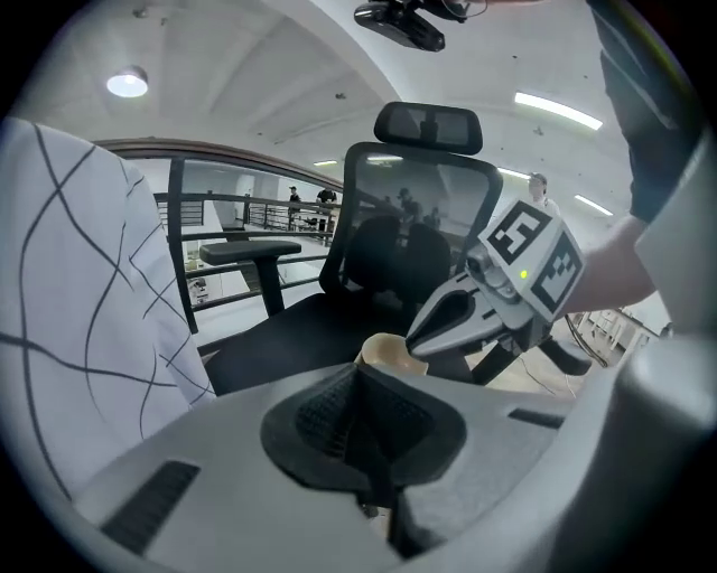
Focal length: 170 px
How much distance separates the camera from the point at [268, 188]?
5.538 meters

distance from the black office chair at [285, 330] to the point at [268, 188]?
7.129 meters

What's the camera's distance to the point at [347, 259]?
0.540 meters

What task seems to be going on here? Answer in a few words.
Handling a round beige object

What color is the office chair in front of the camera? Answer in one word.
Black

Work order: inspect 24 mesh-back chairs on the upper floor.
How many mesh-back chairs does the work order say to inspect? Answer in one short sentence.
The work order says to inspect 24 chairs.

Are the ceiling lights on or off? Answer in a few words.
They are on

